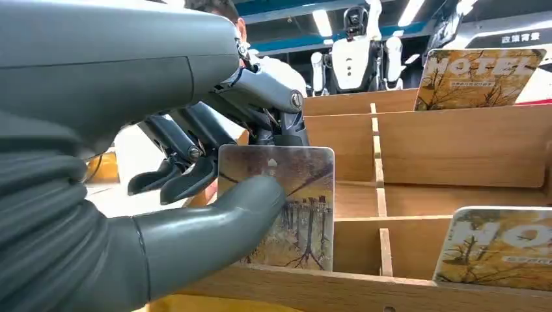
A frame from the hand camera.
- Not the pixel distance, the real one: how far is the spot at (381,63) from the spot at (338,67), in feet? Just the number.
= 1.0
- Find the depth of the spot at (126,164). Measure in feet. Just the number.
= 1.9
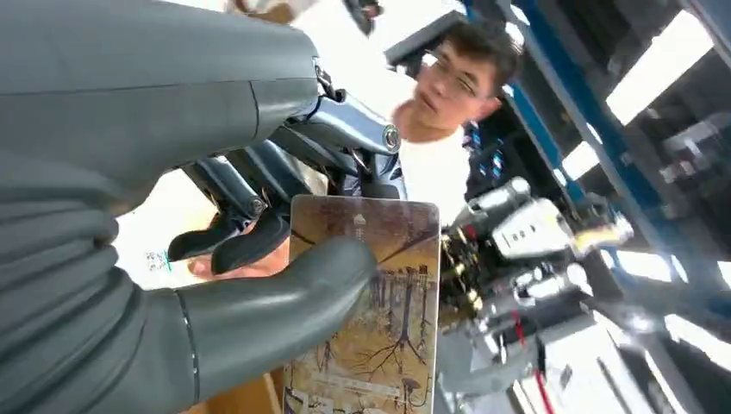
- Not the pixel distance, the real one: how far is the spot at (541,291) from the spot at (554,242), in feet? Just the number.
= 0.9
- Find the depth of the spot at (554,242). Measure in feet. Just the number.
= 6.4
